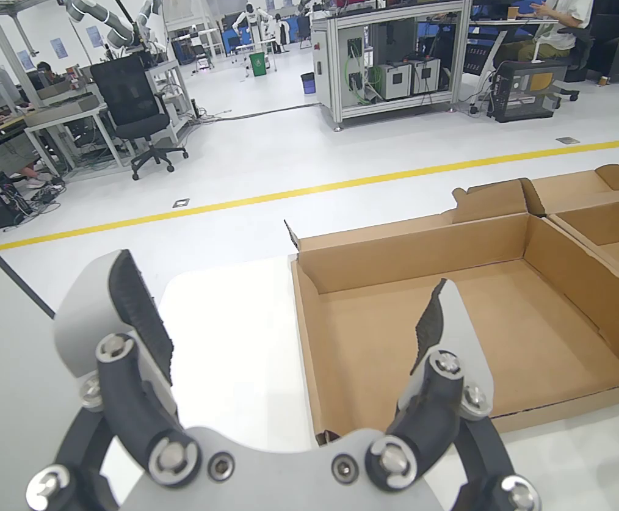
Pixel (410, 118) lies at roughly 114 inches from the camera.
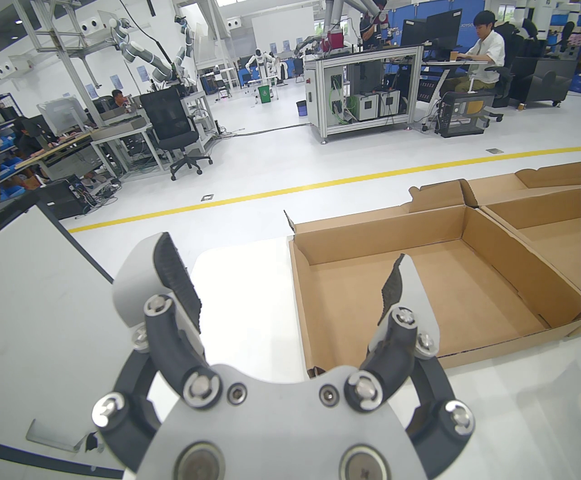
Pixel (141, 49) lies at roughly 92 inches from the camera.
